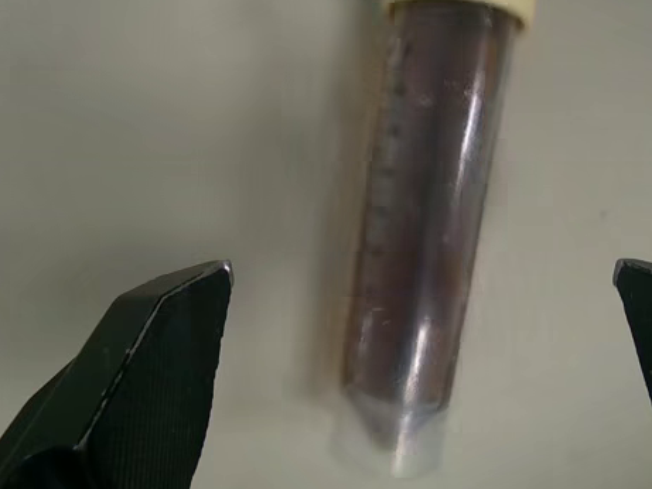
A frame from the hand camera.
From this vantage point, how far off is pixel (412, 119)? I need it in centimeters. 12.7
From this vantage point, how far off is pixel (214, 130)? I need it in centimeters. 14.9
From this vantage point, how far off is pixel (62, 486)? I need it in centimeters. 6.0
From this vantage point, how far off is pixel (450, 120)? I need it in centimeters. 12.5
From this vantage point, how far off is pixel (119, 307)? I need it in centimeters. 7.7
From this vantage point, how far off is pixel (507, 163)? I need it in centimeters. 14.3
